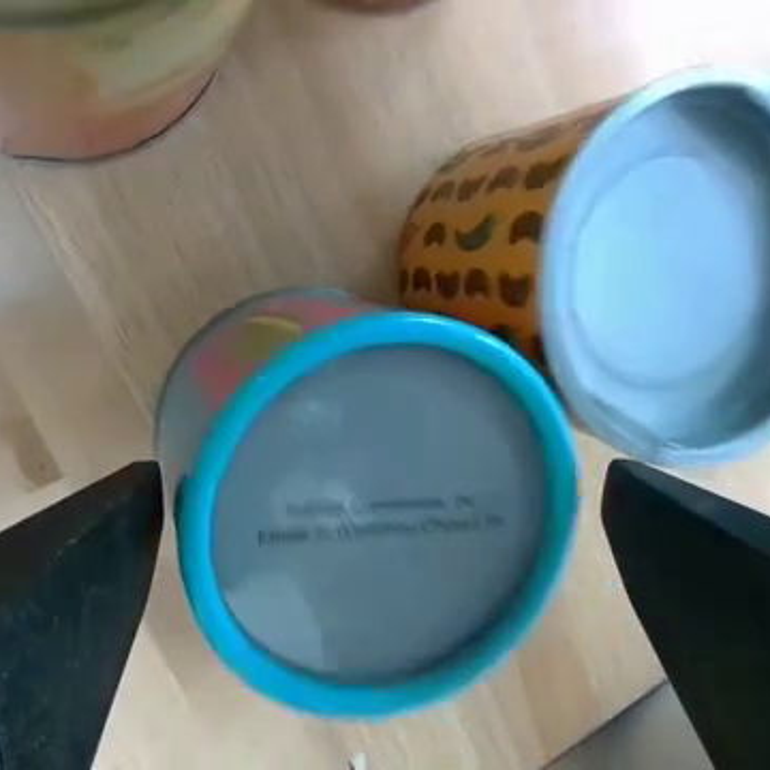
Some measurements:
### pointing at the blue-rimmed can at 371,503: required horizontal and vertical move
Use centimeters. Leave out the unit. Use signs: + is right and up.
[-0.4, 0.2]

